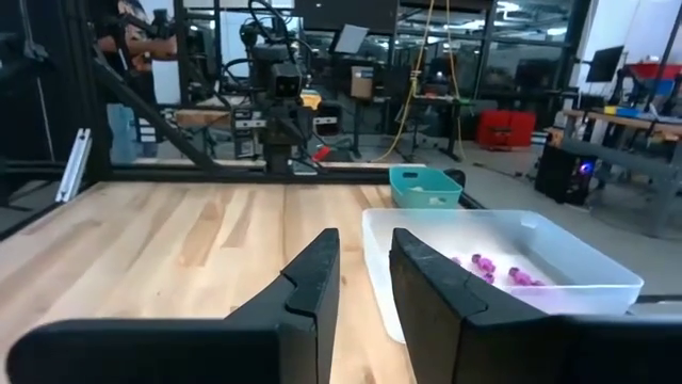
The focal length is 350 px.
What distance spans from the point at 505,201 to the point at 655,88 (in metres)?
1.415

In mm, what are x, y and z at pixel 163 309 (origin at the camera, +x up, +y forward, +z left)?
(-121, 354, 178)

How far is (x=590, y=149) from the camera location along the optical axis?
322.5 centimetres

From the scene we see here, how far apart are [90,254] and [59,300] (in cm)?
9.7

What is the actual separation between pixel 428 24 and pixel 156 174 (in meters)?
3.968

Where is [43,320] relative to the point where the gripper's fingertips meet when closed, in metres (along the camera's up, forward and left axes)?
(-0.104, 0.218, 0.291)

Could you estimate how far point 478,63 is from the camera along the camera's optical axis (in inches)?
167.08

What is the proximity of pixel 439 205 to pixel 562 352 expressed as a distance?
569 mm

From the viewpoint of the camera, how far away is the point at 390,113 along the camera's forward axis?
4446 mm

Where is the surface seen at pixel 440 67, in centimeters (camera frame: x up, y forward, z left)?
(148.8, 415.7, -123.4)

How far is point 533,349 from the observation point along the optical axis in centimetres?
4.4

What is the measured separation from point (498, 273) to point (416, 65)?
4.004m

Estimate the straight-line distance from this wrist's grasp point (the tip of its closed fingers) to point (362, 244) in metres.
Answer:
0.406

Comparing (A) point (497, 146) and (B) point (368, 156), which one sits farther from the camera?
(A) point (497, 146)

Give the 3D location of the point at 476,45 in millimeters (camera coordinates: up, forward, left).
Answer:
(1769, 4172, -1680)

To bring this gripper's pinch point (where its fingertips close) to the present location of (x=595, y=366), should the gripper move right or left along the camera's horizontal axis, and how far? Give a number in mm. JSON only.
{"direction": "right", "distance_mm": 17}

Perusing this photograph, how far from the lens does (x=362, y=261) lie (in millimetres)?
464

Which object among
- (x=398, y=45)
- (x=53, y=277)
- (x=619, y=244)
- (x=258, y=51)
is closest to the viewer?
(x=53, y=277)

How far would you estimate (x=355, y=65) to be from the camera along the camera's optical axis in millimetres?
3897

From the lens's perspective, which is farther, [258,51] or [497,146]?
[497,146]

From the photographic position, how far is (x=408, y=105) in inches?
165.18

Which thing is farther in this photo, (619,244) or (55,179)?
(619,244)

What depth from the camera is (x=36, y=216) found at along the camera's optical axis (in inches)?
21.10

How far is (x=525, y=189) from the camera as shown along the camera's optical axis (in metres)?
3.608

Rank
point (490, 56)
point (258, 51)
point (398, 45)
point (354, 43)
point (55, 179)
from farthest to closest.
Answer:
point (490, 56), point (398, 45), point (354, 43), point (55, 179), point (258, 51)

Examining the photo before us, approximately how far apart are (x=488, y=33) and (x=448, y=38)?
57.4cm

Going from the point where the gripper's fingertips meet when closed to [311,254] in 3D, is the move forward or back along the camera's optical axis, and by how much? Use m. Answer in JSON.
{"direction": "back", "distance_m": 0.024}
